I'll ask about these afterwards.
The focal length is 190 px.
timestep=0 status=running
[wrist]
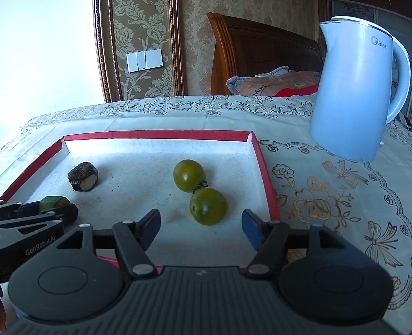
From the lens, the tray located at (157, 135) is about 27.0cm away.
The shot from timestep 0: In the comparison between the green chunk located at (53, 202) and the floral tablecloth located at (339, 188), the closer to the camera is the green chunk.
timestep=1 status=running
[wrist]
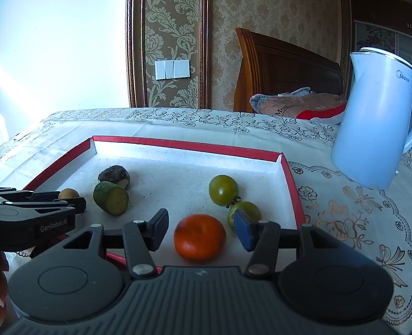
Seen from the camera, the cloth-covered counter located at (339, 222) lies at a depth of 19.6cm.
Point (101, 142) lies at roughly 30.4cm from the camera.
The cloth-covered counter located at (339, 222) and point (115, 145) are 34.8cm apart.
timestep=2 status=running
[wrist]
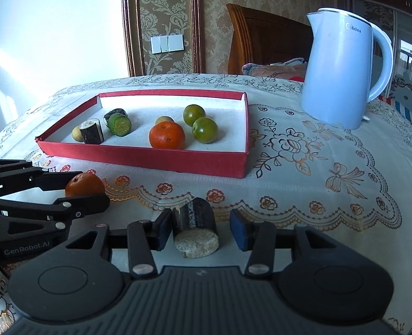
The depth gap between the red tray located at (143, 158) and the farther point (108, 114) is 9.1cm.
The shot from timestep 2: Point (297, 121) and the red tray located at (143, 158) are 26.7cm apart.
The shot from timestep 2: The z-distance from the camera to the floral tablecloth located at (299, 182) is 20.3cm.
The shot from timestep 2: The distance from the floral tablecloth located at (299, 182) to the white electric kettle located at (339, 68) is 25.0cm.
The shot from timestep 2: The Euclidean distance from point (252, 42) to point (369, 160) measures 110.7cm.
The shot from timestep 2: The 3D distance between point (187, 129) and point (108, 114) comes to 14.6cm.
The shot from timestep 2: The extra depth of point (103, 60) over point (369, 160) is 52.3cm.
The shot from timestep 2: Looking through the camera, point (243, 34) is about 97.4cm away.
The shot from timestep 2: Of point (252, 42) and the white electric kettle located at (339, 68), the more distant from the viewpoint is point (252, 42).
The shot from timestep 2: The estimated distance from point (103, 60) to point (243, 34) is 80.6cm.
